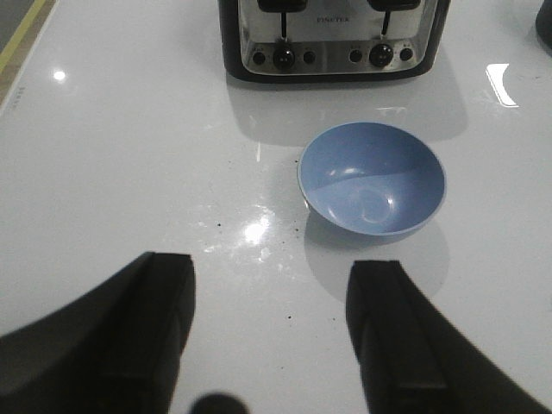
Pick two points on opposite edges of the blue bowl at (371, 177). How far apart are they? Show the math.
Actual size ≈ 13.2 cm
Edge pixels: (298, 179), (444, 179)
Size in pixels = 444 - 298 = 146 px
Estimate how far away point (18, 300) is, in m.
0.385
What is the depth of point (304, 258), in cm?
40.2
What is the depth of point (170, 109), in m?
0.533
